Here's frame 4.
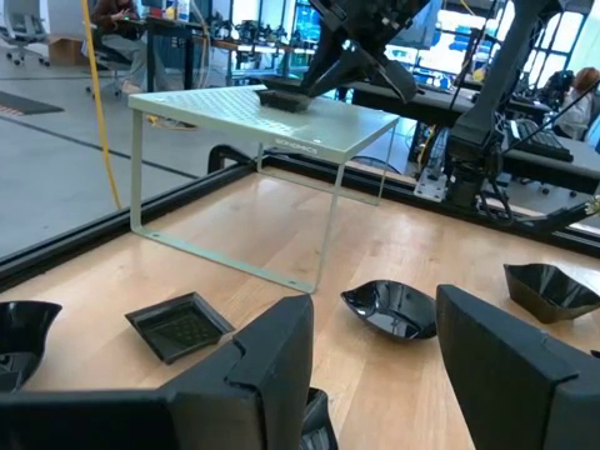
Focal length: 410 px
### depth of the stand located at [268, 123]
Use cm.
40.5

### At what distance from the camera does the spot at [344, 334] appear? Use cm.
36.5

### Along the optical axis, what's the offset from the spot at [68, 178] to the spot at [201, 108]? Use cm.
-225.0

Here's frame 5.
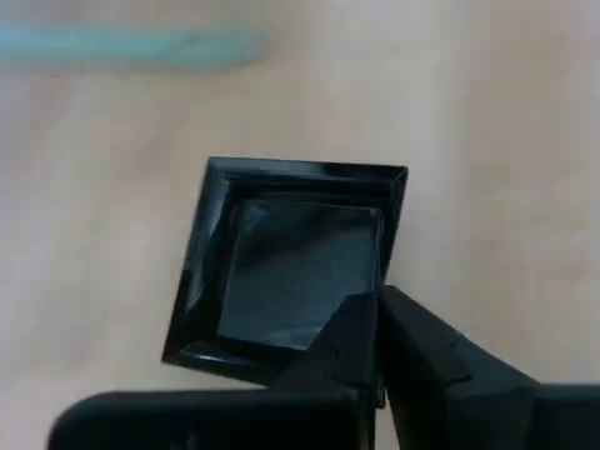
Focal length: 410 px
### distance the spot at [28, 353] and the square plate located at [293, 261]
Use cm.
8.6

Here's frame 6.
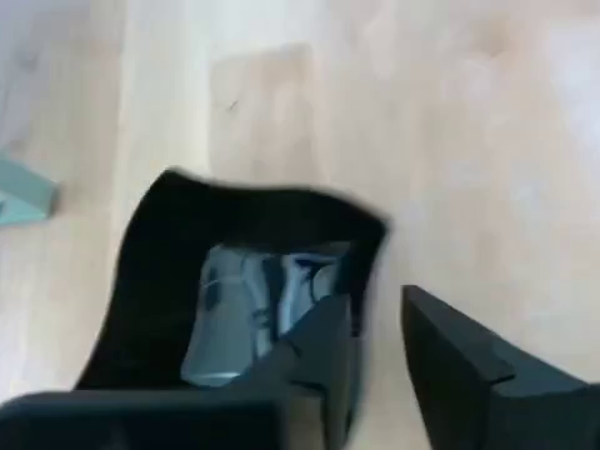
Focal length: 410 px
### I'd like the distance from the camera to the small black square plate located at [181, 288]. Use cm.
16.5

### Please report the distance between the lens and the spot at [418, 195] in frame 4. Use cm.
69.3

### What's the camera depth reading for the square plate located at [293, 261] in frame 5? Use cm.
12.1

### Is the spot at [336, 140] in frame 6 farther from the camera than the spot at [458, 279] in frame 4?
No

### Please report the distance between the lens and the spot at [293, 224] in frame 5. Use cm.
12.4

